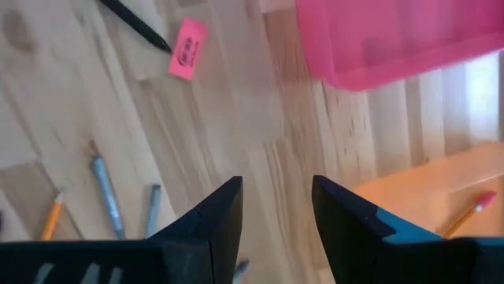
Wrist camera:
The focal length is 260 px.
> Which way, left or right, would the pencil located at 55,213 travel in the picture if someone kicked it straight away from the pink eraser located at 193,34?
left
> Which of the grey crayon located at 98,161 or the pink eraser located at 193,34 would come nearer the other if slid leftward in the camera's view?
the pink eraser
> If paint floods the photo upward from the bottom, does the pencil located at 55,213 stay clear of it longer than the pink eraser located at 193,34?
no
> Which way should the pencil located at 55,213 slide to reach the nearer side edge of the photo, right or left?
left
